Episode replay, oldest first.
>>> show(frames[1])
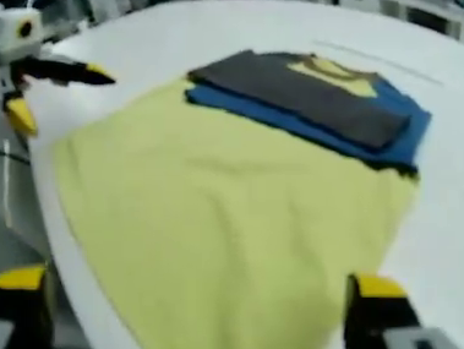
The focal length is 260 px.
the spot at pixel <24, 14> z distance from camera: 18 centimetres
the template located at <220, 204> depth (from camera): 20 centimetres
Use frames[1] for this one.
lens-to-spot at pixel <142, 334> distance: 13 centimetres
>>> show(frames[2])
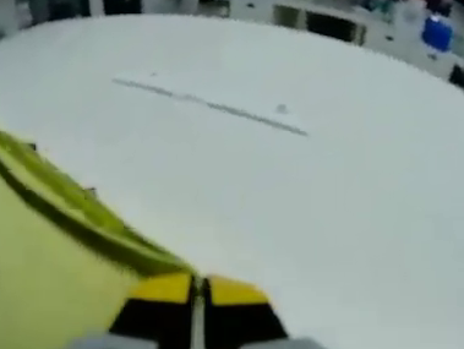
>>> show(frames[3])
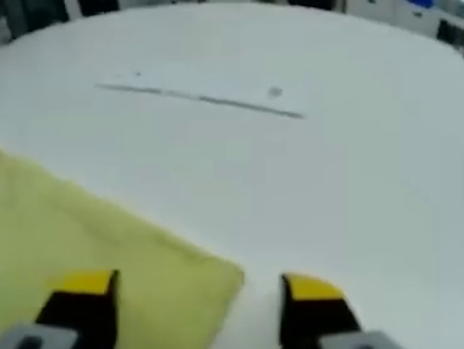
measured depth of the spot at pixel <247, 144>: 21 centimetres
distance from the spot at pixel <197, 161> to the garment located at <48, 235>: 14 centimetres
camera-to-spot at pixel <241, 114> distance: 24 centimetres
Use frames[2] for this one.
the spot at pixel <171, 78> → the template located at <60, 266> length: 30 centimetres
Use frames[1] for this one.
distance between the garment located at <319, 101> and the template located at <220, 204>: 18 centimetres
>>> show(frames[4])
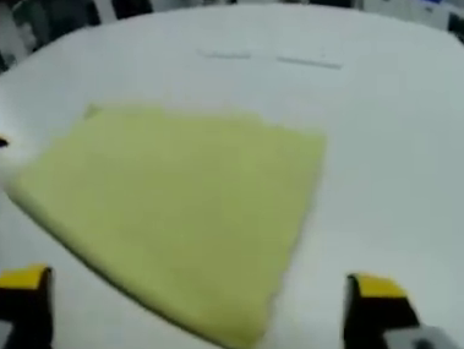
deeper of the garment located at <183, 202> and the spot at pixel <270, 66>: The spot at pixel <270, 66>
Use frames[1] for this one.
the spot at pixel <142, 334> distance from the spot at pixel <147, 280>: 4 centimetres
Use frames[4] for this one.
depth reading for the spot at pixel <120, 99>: 39 centimetres
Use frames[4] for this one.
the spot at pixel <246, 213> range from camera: 21 centimetres
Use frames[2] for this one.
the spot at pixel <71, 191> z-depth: 15 centimetres
